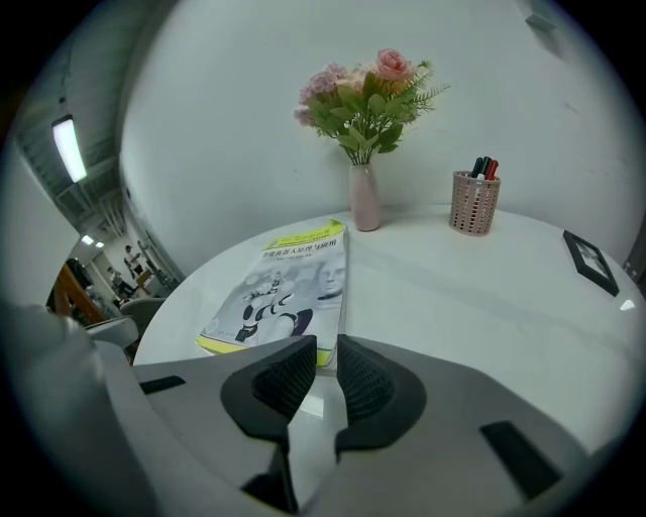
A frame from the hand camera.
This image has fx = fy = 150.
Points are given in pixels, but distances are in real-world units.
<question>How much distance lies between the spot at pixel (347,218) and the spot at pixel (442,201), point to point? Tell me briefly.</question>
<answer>They're about 25.6cm apart.</answer>
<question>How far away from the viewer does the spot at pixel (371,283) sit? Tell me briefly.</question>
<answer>19.5cm or so.</answer>
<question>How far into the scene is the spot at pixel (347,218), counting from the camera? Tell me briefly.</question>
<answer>It's roughly 38.1cm from the lens.</answer>
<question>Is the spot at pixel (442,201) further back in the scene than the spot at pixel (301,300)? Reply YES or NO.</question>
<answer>YES</answer>
